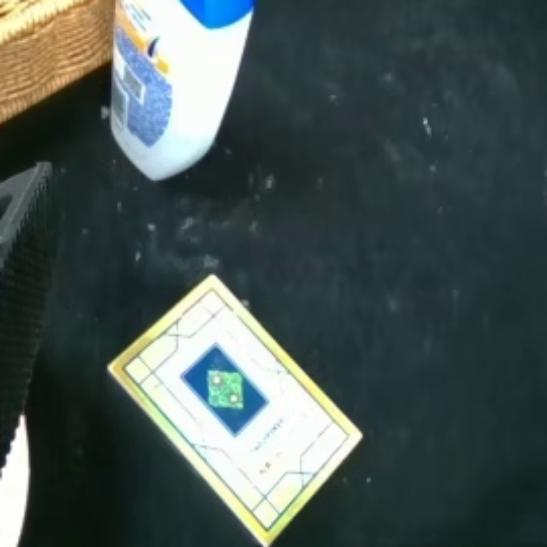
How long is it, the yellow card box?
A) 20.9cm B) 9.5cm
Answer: B) 9.5cm
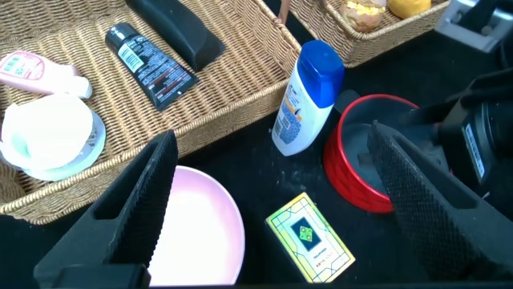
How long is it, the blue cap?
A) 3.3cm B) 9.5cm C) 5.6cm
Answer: C) 5.6cm
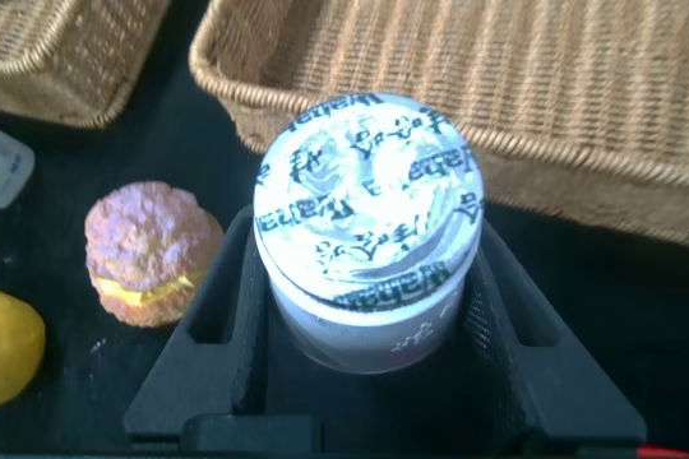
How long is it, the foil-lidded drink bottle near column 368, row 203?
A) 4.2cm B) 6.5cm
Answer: B) 6.5cm
